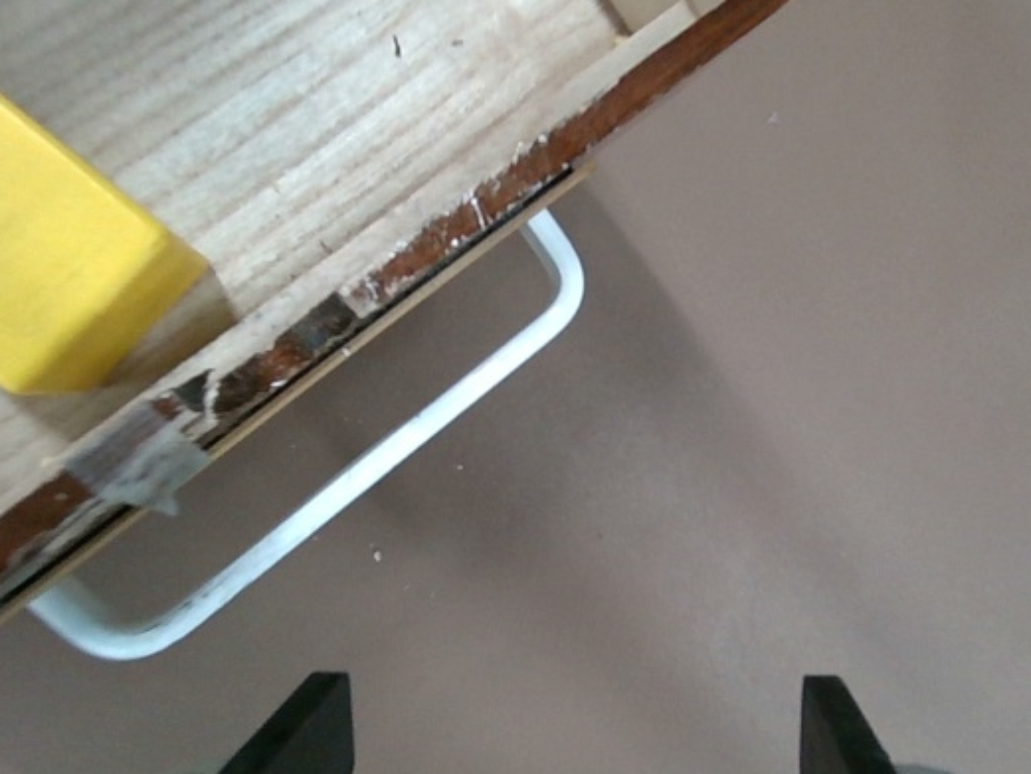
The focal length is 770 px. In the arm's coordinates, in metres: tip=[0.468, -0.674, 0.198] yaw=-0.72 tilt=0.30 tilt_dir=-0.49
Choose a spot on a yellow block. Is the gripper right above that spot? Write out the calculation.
Yellow block: pixel (58, 246)
Spot straight below the gripper: (471, 569)
Error right in the image ≈ -0.103 m
Error up in the image ≈ 0.105 m
Image right, in the arm's axes = (cos(yaw), sin(yaw)) = (cos(-0.72), sin(-0.72)) = (0.752, -0.659)
Image up, in the arm's axes = (-sin(yaw), cos(yaw)) = (0.659, 0.752)
Move = error right · image right + error up · image up = -0.103 · (0.752, -0.659) + 0.105 · (0.659, 0.752) = (-0.008, 0.147) m
New position = tip + move = (0.468, -0.674) + (-0.008, 0.147) = (0.460, -0.527) m
Length of the move = √((-0.008)² + 0.147²) = 0.147 m
Lined up (within 0.02 m)? 0.147 ≥ 0.02, so no
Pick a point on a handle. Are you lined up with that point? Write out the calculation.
Handle: pixel (315, 503)
Spot straight below the gripper: (471, 569)
Error right in the image ≈ -0.057 m
Error up in the image ≈ 0.043 m
Image right, in the arm's axes = (cos(yaw), sin(yaw)) = (cos(-0.72), sin(-0.72)) = (0.752, -0.659)
Image up, in the arm's axes = (-sin(yaw), cos(yaw)) = (0.659, 0.752)
Move = error right · image right + error up · image up = -0.057 · (0.752, -0.659) + 0.043 · (0.659, 0.752) = (-0.015, 0.070) m
New position = tip + move = (0.468, -0.674) + (-0.015, 0.070) = (0.453, -0.604) m
Length of the move = √((-0.015)² + 0.070²) = 0.072 m
Lined up (within 0.02 m)? 0.072 ≥ 0.02, so no
